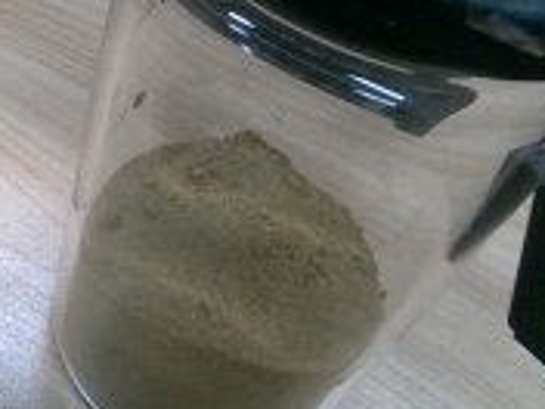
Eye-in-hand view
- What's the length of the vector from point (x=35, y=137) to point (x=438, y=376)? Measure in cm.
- About 10.8 cm
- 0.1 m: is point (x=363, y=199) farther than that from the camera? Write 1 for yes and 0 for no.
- 0
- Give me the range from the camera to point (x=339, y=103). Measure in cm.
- About 6.8 cm
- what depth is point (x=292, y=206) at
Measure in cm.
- About 7.7 cm
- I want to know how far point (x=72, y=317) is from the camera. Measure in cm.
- About 11.5 cm
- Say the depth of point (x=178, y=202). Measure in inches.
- About 3.2 in
